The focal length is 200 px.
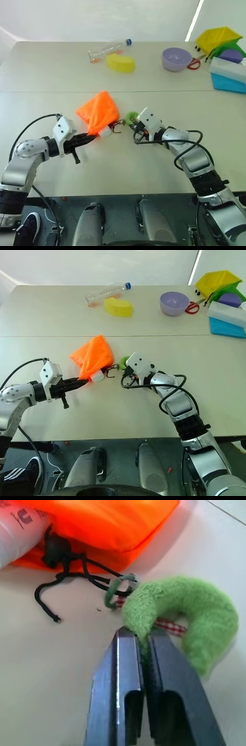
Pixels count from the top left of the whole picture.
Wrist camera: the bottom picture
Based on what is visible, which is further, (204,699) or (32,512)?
(32,512)

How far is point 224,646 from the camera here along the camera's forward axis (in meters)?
0.096

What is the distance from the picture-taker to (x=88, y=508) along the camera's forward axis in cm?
10.7

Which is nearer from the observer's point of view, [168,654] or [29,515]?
[168,654]

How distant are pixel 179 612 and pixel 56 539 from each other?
0.082 meters

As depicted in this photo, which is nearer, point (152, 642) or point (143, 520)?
point (152, 642)

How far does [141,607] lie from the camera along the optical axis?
3.59 inches

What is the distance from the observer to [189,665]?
0.223 ft

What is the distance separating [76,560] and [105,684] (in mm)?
91

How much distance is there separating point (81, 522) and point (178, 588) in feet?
0.208

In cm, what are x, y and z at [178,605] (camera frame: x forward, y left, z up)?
(10.4, -2.8, 0.9)

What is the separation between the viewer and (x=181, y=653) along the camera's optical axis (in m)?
0.071

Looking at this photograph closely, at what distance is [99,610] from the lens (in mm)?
122

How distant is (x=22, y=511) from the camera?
0.349 ft

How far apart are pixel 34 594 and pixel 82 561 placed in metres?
0.036

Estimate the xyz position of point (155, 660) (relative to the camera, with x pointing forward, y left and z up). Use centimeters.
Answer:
(6.9, -1.1, -1.3)

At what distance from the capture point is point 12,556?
0.349 feet

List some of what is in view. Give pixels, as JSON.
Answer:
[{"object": "fuzzy green ring", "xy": [186, 613]}, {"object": "black cord", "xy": [65, 575]}]
